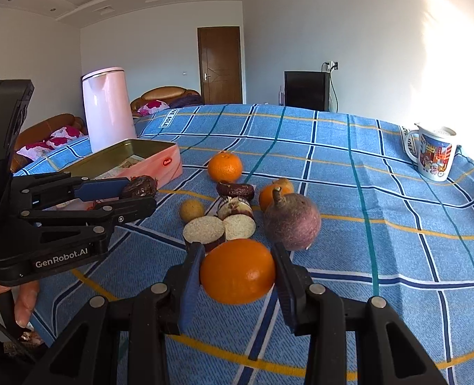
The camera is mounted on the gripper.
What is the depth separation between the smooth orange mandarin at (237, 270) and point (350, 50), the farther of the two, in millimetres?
~1071 mm.
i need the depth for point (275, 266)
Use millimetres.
~99 mm.
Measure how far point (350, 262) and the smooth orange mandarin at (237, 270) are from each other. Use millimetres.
~115 mm.
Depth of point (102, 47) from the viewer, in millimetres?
~2918 mm.
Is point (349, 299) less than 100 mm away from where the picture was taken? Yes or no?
Yes.
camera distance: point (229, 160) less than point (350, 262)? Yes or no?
No.
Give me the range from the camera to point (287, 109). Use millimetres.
~473 mm.
